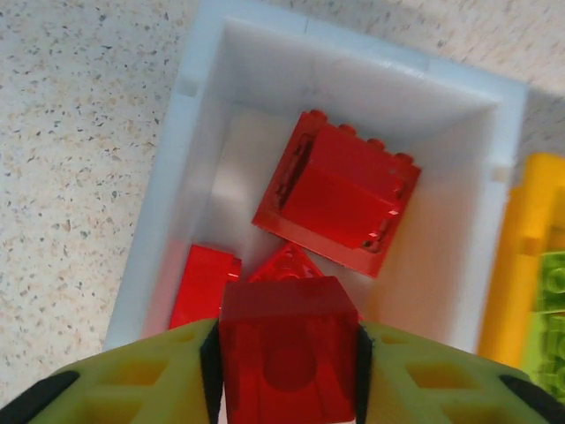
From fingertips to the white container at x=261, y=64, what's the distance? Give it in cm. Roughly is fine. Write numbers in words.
ten centimetres
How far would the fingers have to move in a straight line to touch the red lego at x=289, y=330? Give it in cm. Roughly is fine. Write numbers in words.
two centimetres
